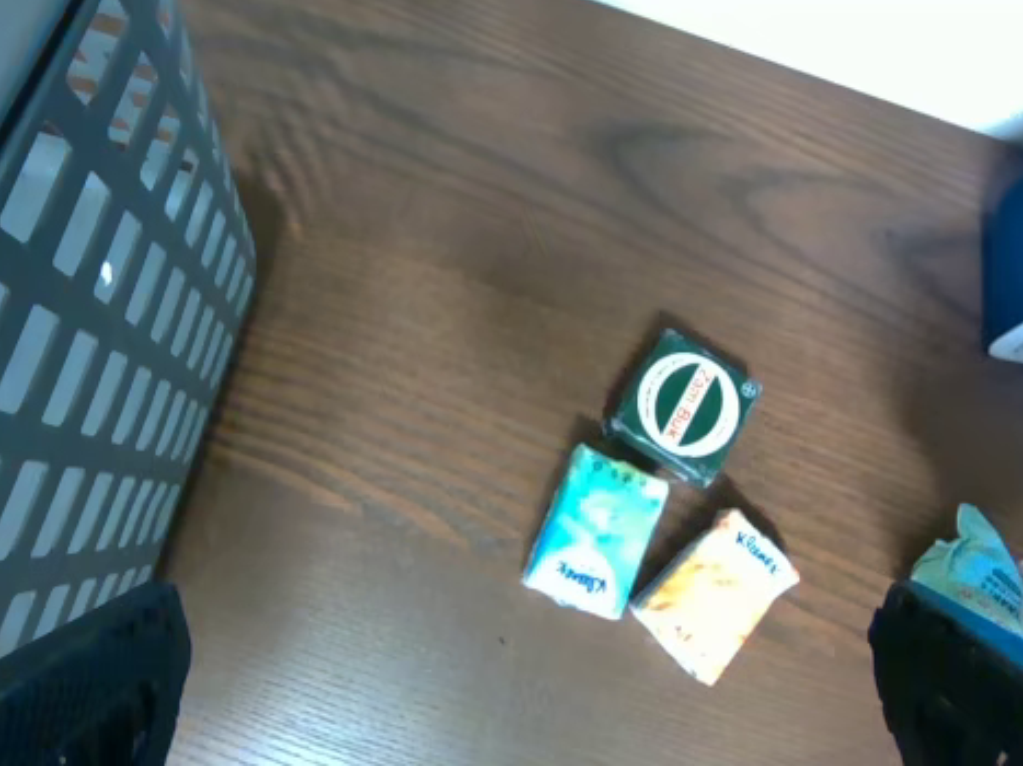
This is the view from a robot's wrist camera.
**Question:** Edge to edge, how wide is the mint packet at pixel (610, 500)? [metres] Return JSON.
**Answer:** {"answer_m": 0.050}

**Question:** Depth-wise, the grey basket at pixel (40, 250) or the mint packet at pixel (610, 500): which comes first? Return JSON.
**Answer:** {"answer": "grey basket"}

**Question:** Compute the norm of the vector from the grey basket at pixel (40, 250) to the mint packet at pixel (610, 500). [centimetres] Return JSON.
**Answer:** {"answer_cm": 26.6}

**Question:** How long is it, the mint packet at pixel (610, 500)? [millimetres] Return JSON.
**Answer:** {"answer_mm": 75}

